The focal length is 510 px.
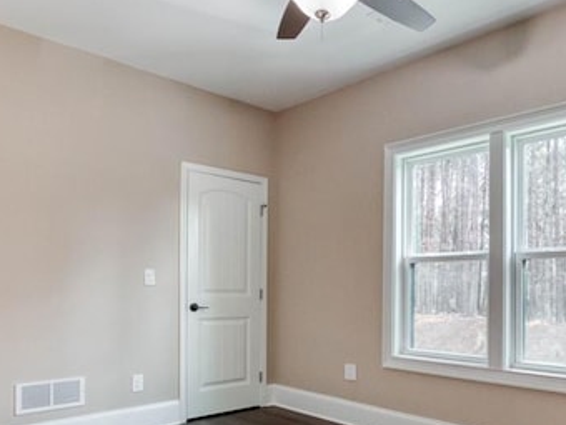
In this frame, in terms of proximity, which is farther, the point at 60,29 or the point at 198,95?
the point at 198,95

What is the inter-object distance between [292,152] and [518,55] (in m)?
2.30

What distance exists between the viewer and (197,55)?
404cm

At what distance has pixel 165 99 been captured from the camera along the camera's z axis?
14.7 feet

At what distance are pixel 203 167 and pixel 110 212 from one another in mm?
877

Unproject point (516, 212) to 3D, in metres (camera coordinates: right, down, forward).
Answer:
(1.49, -0.01, 3.06)

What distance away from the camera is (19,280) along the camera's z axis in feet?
12.1

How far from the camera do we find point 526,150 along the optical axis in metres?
3.09

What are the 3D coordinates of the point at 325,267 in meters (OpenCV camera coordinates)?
(0.38, 0.48, 4.39)

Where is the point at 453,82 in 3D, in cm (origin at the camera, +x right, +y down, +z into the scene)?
(120, -90, 351)

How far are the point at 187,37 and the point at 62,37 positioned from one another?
87cm

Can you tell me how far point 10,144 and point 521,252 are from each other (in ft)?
11.2

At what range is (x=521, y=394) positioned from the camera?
9.23 ft

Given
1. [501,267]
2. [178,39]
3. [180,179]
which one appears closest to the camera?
[501,267]

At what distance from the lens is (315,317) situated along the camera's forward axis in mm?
4430

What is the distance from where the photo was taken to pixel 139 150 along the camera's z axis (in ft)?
14.1

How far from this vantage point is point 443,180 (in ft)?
11.9

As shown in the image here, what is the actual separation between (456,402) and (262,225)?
2467 millimetres

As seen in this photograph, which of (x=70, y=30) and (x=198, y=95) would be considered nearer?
(x=70, y=30)

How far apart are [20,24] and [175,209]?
5.12ft

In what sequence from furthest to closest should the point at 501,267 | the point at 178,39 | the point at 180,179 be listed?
the point at 180,179 > the point at 178,39 > the point at 501,267

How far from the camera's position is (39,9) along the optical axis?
3.56 m

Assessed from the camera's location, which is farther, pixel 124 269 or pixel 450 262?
pixel 124 269
